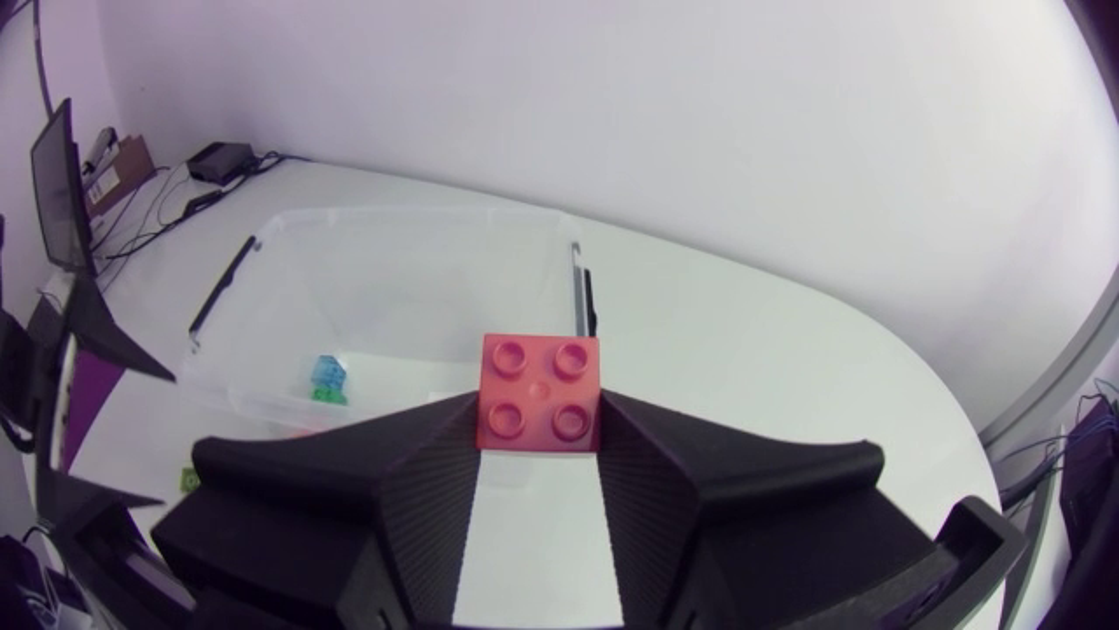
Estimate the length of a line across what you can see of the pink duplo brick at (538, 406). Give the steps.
True size: about 2.8 cm
Opposite edges: (537, 451), (540, 337)
Apparent size = sqrt((540 - 537)^2 + (451 - 337)^2) = 114 px
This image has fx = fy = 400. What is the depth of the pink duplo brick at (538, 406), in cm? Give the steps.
Depth = focal length * true size / apparent size = 400 * 2.8 / 114 = 9.8 cm
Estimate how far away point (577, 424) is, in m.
0.09
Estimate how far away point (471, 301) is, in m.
0.39
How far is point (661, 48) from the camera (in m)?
0.40
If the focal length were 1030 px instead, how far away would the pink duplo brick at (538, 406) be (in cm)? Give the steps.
Depth = focal length * true size / apparent size = 1030 * 2.8 / 114 = 25.3 cm
